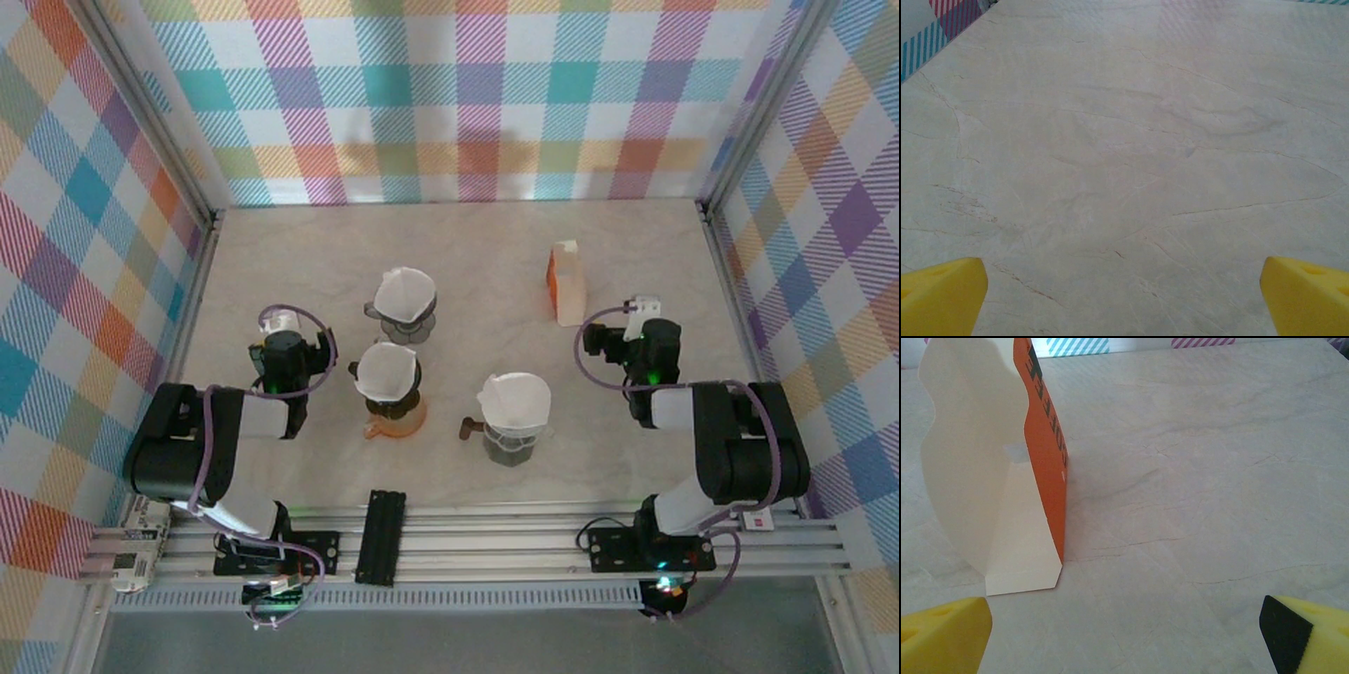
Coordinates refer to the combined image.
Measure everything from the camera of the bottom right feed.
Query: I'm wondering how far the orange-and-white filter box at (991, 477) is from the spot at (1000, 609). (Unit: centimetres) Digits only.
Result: 10.1
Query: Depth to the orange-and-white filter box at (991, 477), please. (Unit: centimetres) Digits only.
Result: 21.3
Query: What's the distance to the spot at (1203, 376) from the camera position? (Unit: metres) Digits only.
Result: 0.331
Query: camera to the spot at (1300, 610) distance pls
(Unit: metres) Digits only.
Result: 0.077
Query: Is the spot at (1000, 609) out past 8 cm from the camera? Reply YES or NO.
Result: YES.
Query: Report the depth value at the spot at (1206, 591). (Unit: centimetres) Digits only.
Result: 16.6
